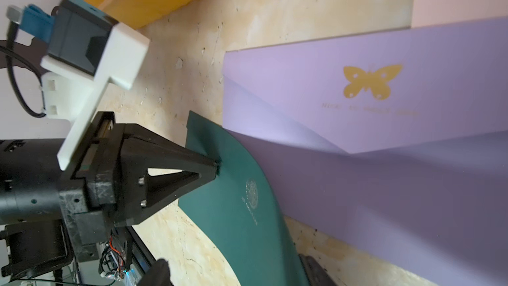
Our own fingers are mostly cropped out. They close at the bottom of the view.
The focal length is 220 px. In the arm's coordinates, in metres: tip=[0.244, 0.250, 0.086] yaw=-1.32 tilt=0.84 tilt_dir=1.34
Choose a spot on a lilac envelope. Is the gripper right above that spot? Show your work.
Lilac envelope: pixel (403, 148)
Spot straight below the gripper: (313, 215)
Gap right in the image ≈ 0.045 m
Gap up in the image ≈ 0.047 m
Image right, in the arm's axes = (cos(yaw), sin(yaw)) = (cos(-1.32), sin(-1.32)) = (0.248, -0.969)
Image up, in the arm's axes = (-sin(yaw), cos(yaw)) = (0.969, 0.248)
Move = gap right × image right + gap up × image up = 0.045 × (0.248, -0.969) + 0.047 × (0.969, 0.248) = (0.057, -0.032) m
Goal = tip + move = (0.244, 0.250) + (0.057, -0.032) = (0.301, 0.218) m
Length of the move = √(0.057² + (-0.032)²) = 0.065 m
Lined up (within 0.02 m)? 0.065 ≥ 0.02, so no
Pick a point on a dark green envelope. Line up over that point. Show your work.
Dark green envelope: pixel (231, 207)
Spot straight below the gripper: (313, 215)
Gap right in the image ≈ -0.076 m
Gap up in the image ≈ -0.016 m, ignoring height (the point only appears above the landing spot because of the viewpoint)
Image right, in the arm's axes = (cos(yaw), sin(yaw)) = (cos(-1.32), sin(-1.32)) = (0.248, -0.969)
Image up, in the arm's axes = (-sin(yaw), cos(yaw)) = (0.969, 0.248)
Move = gap right × image right + gap up × image up = -0.076 × (0.248, -0.969) + (-0.016) × (0.969, 0.248) = (-0.034, 0.070) m
Goal = tip + move = (0.244, 0.250) + (-0.034, 0.070) = (0.210, 0.320) m
Length of the move = √((-0.034)² + 0.070²) = 0.078 m
Lined up before moving (within 0.02 m)? 0.078 ≥ 0.02, so no
